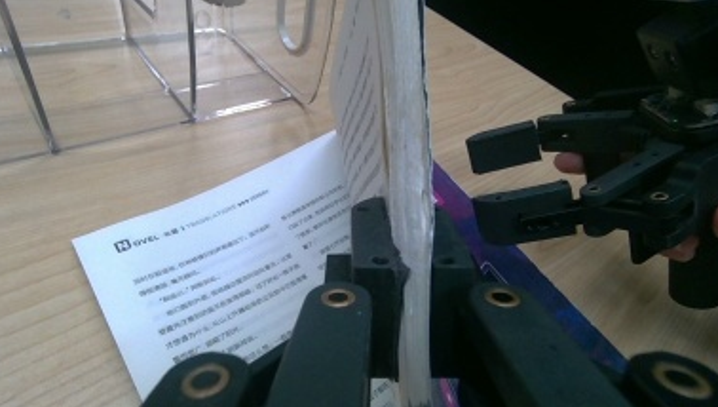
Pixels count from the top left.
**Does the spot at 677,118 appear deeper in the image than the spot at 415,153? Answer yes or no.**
Yes

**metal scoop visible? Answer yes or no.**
No

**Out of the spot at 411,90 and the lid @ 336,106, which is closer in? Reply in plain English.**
I can't find the lid in this picture.

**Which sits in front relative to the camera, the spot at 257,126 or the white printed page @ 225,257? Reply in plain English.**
Pretty sure it's the white printed page @ 225,257.

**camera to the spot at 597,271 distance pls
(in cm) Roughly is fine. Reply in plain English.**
I'd say 26 cm.

